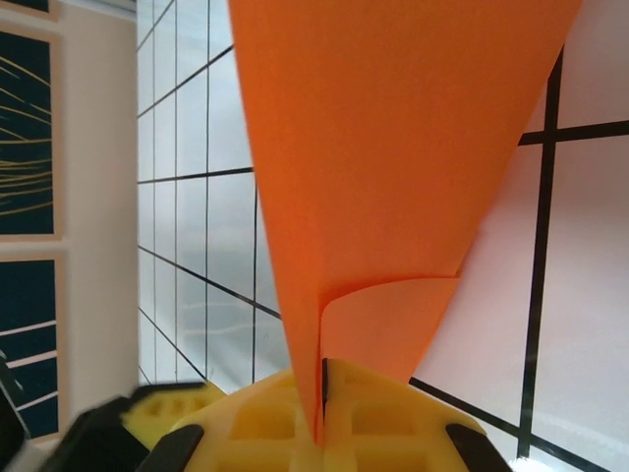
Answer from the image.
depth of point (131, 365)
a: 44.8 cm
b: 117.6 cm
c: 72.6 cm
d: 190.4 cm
c: 72.6 cm
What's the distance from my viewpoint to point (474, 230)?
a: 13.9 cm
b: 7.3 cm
a: 13.9 cm
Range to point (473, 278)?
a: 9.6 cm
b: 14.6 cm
b: 14.6 cm
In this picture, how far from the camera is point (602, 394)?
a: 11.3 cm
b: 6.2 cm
a: 11.3 cm
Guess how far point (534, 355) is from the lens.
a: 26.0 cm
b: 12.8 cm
b: 12.8 cm
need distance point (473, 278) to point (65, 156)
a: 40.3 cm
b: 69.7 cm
b: 69.7 cm
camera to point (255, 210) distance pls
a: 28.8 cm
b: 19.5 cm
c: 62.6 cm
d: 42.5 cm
a: 28.8 cm
